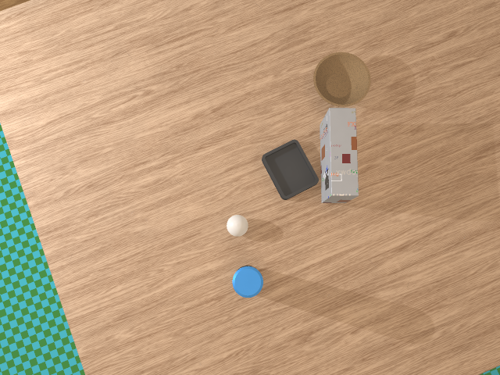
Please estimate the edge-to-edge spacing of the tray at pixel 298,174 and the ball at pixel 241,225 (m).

0.086

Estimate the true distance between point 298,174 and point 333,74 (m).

0.230

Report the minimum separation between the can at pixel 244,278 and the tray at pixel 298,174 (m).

0.149

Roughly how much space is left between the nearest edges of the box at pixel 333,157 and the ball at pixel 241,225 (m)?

0.157

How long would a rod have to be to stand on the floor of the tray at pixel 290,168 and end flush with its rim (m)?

0.010

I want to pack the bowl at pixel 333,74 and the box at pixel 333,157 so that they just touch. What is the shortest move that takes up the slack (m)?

0.026

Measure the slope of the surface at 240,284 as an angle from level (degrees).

1

